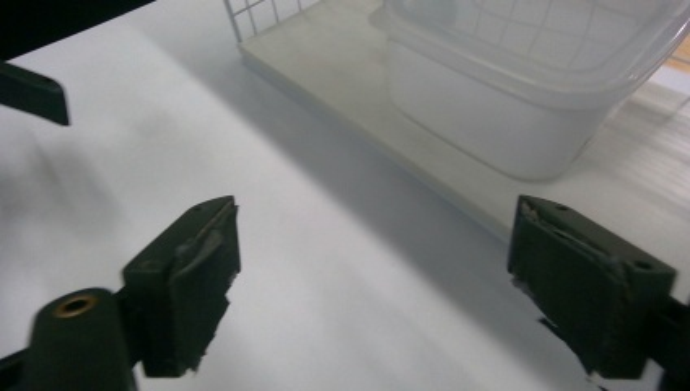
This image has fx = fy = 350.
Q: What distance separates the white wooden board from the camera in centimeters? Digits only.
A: 18.3
